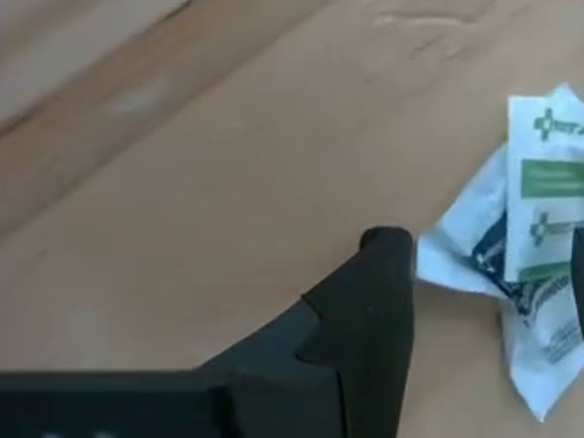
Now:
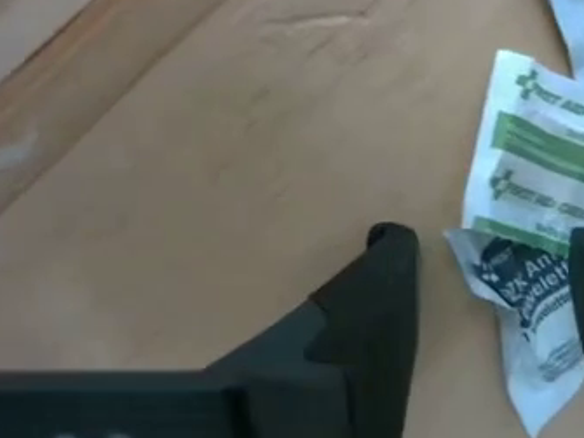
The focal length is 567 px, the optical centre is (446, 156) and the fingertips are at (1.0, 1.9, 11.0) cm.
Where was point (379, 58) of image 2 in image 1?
[474, 65]
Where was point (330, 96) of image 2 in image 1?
[421, 94]
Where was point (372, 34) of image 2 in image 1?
[474, 41]
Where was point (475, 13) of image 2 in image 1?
[561, 36]
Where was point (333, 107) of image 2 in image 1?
[421, 105]
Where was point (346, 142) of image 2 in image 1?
[425, 140]
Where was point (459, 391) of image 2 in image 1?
[459, 376]
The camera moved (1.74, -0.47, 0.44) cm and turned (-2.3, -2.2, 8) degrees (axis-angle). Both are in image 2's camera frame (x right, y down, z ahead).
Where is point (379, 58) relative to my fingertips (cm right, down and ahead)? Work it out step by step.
In image 1: (474, 65)
Lens distortion: small
With the camera's turn undone = (474, 65) rotated by (2.3, 2.2, -8) degrees = (481, 37)
Parallax in x = 481 − 379 = 102 px
Pixels from centre = 481 − 446 = 35 px
Depth = (focal length × move right − pixels from centre × move ahead) ÷ parallax = (567 × 1.74 − 35 × 0.44) ÷ 102 = (986.58 − 15.4) ÷ 102 = 971.18 ÷ 102 = 9.5 cm
Right of the camera = (x − centre x) × depth ÷ focal length = (379 − 446) × 9.5 ÷ 567 = -1.1 cm
Down from the camera = (y − centre y) × depth ÷ focal length = (58 − 156) × 9.5 ÷ 567 = -1.6 cm
From the fingertips = (right, down, depth) − fingertips = (-1.1, -1.6, 9.5) − (1.0, 1.9, 11.0) = (-2.1, -3.5, -1.5) cm
Between the fingers? no
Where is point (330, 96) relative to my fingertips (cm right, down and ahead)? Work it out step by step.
In image 1: (421, 94)
Lens distortion: small
With the camera's turn undone = (421, 94) rotated by (2.3, 2.2, -8) degrees = (433, 74)
Parallax in x = 433 − 330 = 103 px
Pixels from centre = 433 − 446 = -13 px
Depth = (focal length × move right − pixels from centre × move ahead) ÷ parallax = (567 × 1.74 − (-13) × 0.44) ÷ 103 = (986.58 − (-5.72)) ÷ 103 = 992.3 ÷ 103 = 9.6 cm
Right of the camera = (x − centre x) × depth ÷ focal length = (330 − 446) × 9.6 ÷ 567 = -2.0 cm
Down from the camera = (y − centre y) × depth ÷ focal length = (96 − 156) × 9.6 ÷ 567 = -1.0 cm
From the fingertips = (right, down, depth) − fingertips = (-2.0, -1.0, 9.6) − (1.0, 1.9, 11.0) = (-3.0, -2.9, -1.4) cm
Between the fingers? no
